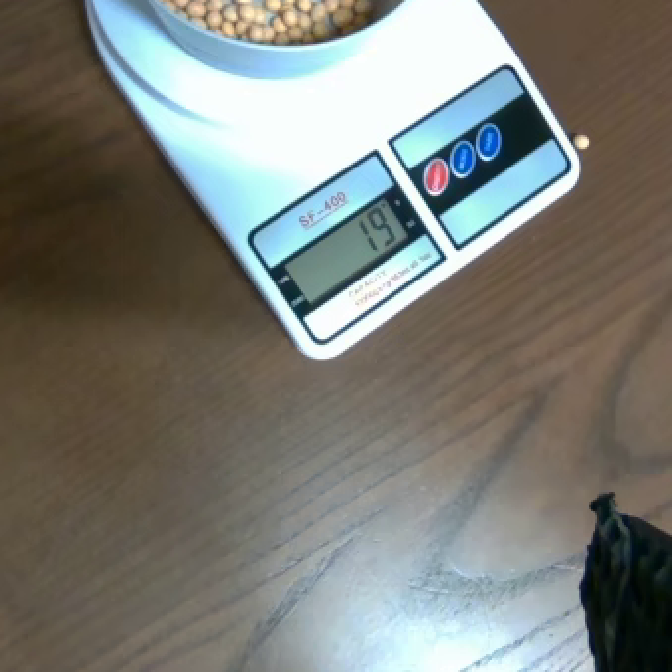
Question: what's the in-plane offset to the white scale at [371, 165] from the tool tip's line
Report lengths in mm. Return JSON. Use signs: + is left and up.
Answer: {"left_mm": -36, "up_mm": 13}

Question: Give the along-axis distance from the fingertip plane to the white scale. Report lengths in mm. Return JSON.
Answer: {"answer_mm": 201}

